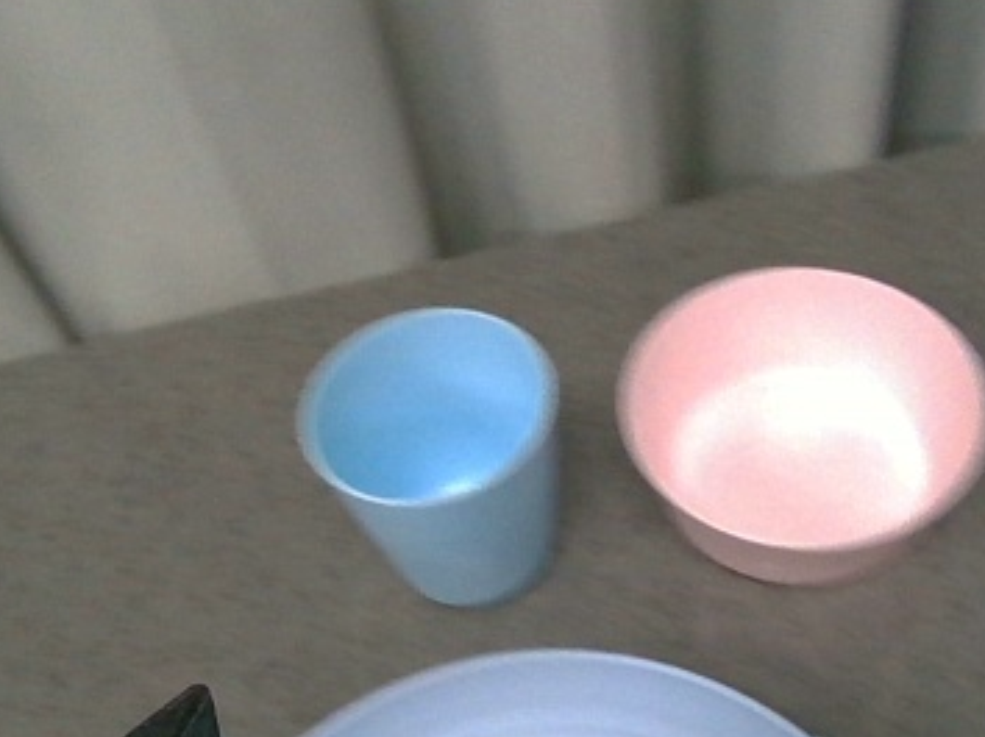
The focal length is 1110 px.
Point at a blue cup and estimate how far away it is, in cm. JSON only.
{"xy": [432, 404], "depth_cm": 37.3}
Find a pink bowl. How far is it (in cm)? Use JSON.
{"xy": [802, 410], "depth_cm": 41.1}
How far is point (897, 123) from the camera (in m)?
0.524
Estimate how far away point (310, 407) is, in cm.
34.0
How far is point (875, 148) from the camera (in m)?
0.510
